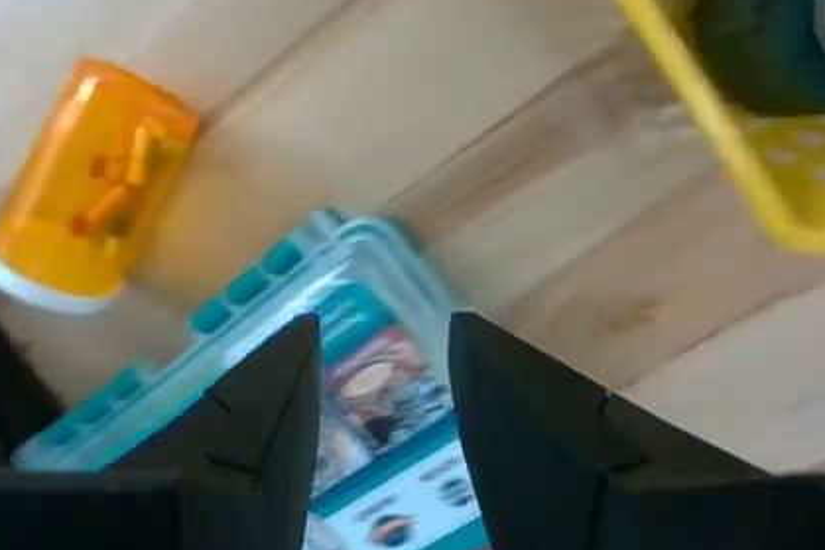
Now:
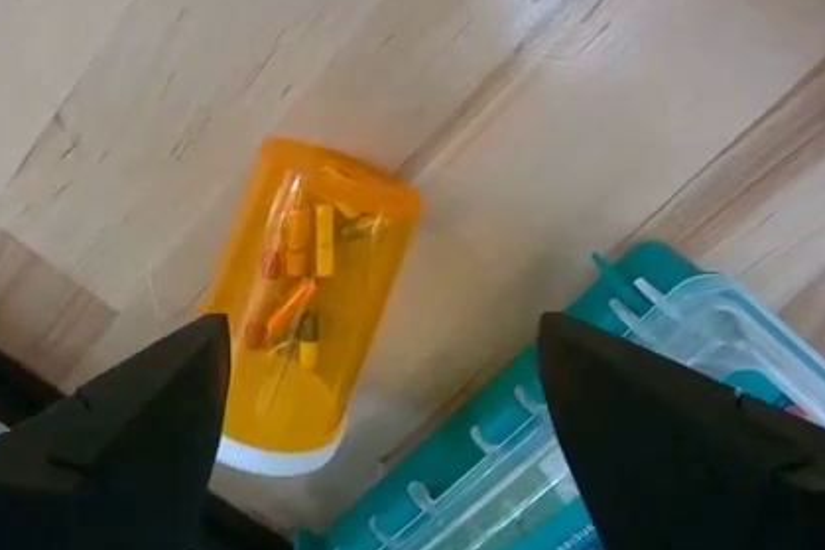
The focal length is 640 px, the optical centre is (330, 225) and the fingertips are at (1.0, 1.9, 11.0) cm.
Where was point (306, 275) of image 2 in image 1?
[120, 179]
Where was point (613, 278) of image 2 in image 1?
[316, 216]
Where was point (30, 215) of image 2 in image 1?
out of view
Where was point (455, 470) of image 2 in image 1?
[174, 354]
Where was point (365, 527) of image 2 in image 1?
[104, 392]
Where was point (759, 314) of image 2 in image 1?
[396, 252]
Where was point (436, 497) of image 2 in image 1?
[156, 373]
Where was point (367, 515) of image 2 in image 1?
[111, 388]
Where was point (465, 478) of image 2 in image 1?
[177, 360]
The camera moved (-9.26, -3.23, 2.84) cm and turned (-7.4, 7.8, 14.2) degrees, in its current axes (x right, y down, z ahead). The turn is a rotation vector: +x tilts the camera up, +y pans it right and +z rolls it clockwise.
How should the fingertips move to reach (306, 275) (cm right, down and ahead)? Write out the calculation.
In image 1: (120, 179)
Lens distortion: small
With the camera's turn undone = (120, 179) rotated by (7.4, -7.8, -14.2) degrees = (0, 159)
Parallax in x = 0 - 306 = -306 px
Pixels from centre = 0 - 330 = -330 px
Depth = (focal length * move right - pixels from centre * move ahead) / parallax = (640 * (-9.26) - (-330) * 2.84) / (-306) = (-5926.4 - (-937.2)) / (-306) = -4989.2 / (-306) = 16.3 cm
Right of the camera = (x - centre x) * depth / focal length = (306 - 330) * 16.3 / 640 = -0.6 cm
Down from the camera = (y - centre y) * depth / focal length = (275 - 225) * 16.3 / 640 = 1.3 cm
From the fingertips = (right, down, depth) - fingertips = (-0.6, 1.3, 16.3) - (1.0, 1.9, 11.0) = (-1.6, -0.6, 5.3) cm
Between the fingers? no
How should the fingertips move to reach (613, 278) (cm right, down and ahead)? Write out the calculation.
In image 1: (316, 216)
Lens distortion: small
With the camera's turn undone = (316, 216) rotated by (7.4, -7.8, -14.2) degrees = (216, 148)
Parallax in x = 216 - 613 = -397 px
Pixels from centre = 216 - 330 = -114 px
Depth = (focal length * move right - pixels from centre * move ahead) / parallax = (640 * (-9.26) - (-114) * 2.84) / (-397) = (-5926.4 - (-323.76)) / (-397) = -5602.64 / (-397) = 14.1 cm
Right of the camera = (x - centre x) * depth / focal length = (613 - 330) * 14.1 / 640 = 6.2 cm
Down from the camera = (y - centre y) * depth / focal length = (278 - 225) * 14.1 / 640 = 1.2 cm
From the fingertips = (right, down, depth) - fingertips = (6.2, 1.2, 14.1) - (1.0, 1.9, 11.0) = (5.2, -0.7, 3.1) cm
Between the fingers? no
